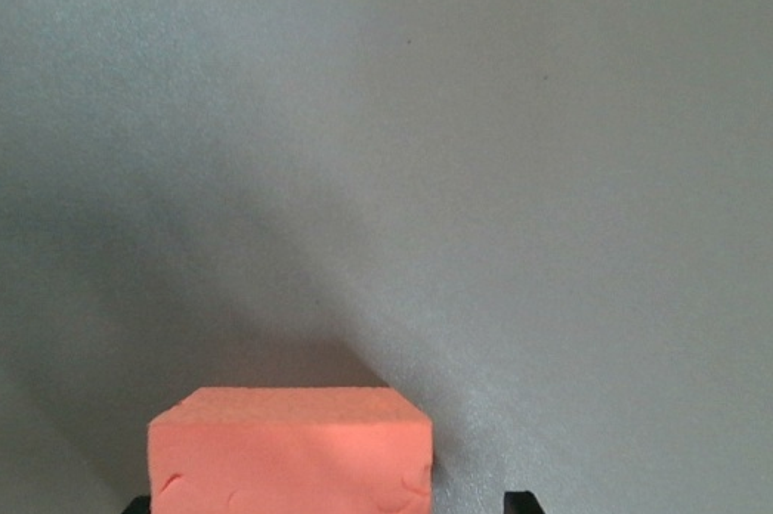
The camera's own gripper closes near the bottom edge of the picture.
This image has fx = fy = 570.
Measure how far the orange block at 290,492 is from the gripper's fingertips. roughly 49 mm
